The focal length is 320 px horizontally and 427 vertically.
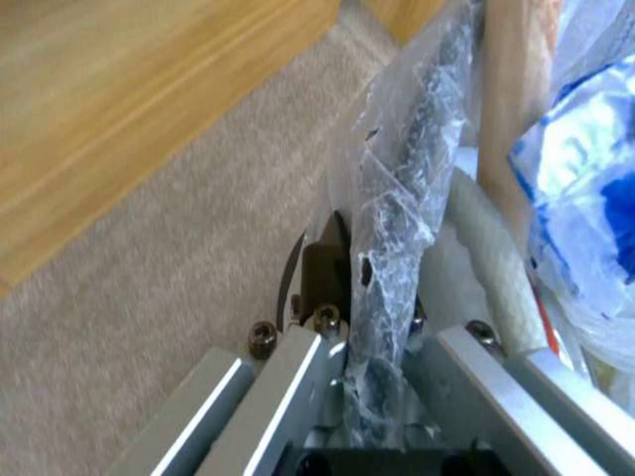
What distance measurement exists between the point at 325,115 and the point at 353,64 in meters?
0.107

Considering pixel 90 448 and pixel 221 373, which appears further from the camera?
pixel 90 448

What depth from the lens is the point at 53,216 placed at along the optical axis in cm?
35.0

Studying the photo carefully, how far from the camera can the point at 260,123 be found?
49.4cm

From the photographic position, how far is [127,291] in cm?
38.1

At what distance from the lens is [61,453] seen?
321mm

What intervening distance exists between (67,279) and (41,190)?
3.40 inches

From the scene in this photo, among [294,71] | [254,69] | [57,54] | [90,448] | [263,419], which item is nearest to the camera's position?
[263,419]

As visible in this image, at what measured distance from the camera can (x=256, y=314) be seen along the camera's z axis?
40.6 centimetres

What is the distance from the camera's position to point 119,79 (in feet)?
1.226

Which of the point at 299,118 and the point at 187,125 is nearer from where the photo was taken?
the point at 187,125

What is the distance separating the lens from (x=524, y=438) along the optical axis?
0.064 metres

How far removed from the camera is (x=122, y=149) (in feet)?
1.230

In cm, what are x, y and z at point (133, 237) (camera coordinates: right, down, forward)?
(-22.7, -0.3, 40.1)

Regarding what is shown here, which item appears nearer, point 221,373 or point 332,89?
point 221,373

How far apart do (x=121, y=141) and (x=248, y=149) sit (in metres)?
0.164

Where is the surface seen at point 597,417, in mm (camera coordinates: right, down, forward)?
(58, 28, 66)

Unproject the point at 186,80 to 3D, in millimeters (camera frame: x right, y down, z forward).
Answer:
(-160, -149, 400)

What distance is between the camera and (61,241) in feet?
1.229

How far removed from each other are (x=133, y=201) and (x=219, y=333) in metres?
0.173

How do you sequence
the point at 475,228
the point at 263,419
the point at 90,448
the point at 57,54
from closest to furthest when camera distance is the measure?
1. the point at 263,419
2. the point at 475,228
3. the point at 90,448
4. the point at 57,54

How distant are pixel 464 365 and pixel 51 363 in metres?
0.419
